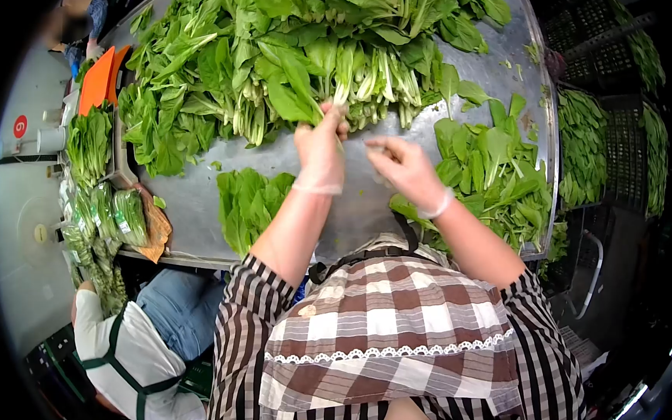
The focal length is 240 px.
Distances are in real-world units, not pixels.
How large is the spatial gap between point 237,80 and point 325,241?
40.8cm

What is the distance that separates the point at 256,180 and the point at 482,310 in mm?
465

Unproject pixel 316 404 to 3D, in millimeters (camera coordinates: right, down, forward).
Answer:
(-19, 158, 145)

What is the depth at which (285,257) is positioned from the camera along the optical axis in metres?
0.31

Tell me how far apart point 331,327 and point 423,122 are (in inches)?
17.85

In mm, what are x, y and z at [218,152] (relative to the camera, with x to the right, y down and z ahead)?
(-306, -149, 548)

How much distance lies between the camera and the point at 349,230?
1.913 feet

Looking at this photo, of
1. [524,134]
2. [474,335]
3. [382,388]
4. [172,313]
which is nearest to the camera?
[382,388]

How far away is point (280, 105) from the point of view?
31.3 centimetres

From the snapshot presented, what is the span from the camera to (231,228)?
20.23 inches

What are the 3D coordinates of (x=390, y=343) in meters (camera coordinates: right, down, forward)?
(0.049, 0.123, 0.190)

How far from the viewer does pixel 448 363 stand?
159mm

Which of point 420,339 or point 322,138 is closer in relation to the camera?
point 420,339

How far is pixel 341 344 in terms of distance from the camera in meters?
0.20

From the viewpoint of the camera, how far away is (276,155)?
0.53 meters

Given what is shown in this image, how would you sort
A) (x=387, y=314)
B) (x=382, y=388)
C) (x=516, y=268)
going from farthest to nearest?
1. (x=516, y=268)
2. (x=387, y=314)
3. (x=382, y=388)

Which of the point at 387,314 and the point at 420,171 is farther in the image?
the point at 420,171

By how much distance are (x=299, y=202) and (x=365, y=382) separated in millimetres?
234

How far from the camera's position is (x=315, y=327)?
0.22 meters

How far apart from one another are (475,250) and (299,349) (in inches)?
10.38

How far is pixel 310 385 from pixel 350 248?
0.44m

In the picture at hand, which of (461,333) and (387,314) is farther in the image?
(387,314)

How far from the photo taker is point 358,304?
23.7 cm
